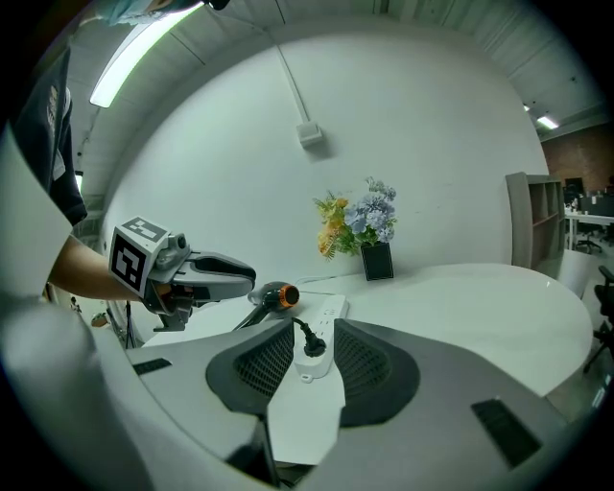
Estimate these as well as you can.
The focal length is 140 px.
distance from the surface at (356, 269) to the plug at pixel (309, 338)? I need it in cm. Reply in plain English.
approx 41.6 cm
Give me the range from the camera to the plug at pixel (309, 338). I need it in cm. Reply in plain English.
Somewhere near 21.1 cm.
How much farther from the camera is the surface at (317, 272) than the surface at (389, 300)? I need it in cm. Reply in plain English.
The gap is 27.7 cm.
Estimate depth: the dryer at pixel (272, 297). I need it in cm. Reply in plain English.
Roughly 37.4 cm from the viewpoint.
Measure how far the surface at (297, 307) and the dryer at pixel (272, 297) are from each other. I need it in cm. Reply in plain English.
It comes to 9.8 cm.
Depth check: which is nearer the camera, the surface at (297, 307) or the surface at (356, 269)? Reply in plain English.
It looks like the surface at (297, 307) is nearer.
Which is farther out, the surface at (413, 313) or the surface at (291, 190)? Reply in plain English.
The surface at (291, 190) is deeper.
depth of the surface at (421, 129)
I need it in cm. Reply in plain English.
I'd estimate 44.2 cm.
